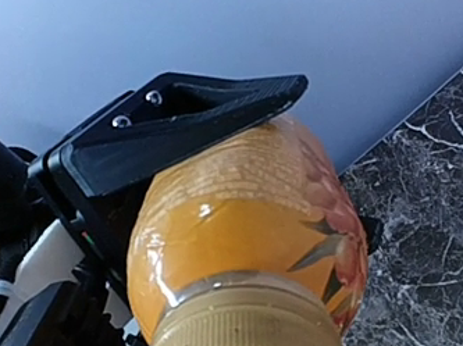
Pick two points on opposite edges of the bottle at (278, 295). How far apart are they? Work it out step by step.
Actual span: about 5.7 cm
Edges: (134, 314), (364, 285)
Apparent span = sqrt((364 - 134)^2 + (314 - 285)^2) = 232 px
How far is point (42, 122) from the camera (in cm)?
58.8
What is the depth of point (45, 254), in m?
0.17
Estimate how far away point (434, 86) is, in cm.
72.1
